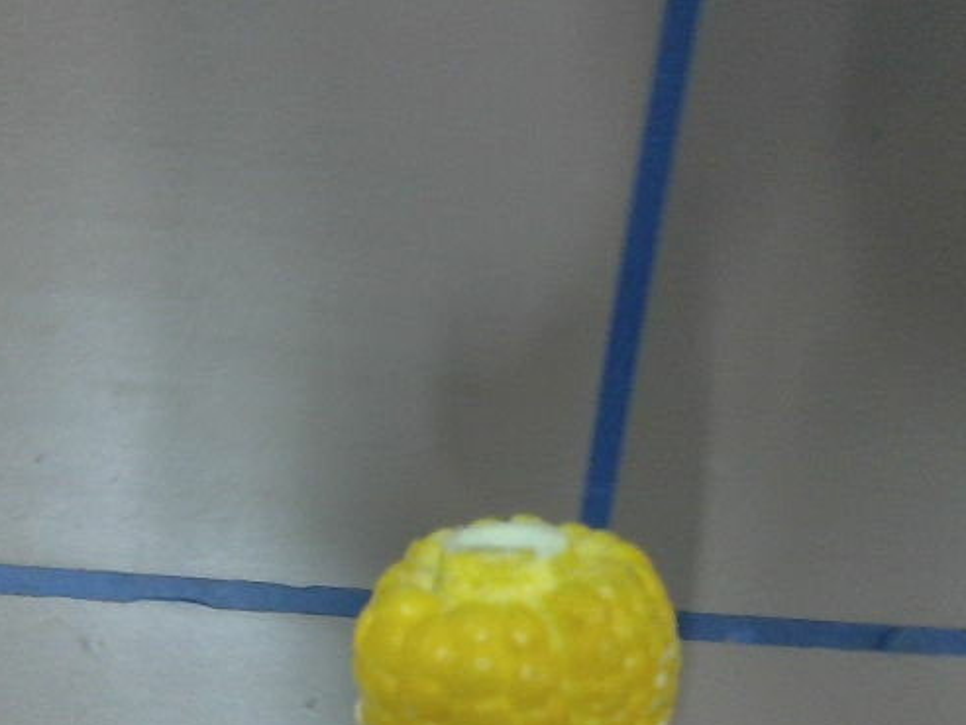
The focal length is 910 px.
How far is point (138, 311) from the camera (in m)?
0.28
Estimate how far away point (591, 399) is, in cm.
29.8
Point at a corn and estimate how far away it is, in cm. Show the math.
Position in the image: (517, 651)
Edges: (360, 721), (668, 721)
Size in pixels = 668 − 360 = 308 px
Real size ≈ 6.5 cm
Distance from the camera = focal length × real size ÷ size in pixels = 910 × 6.5 ÷ 308 = 19.2 cm
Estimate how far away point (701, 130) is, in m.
0.28
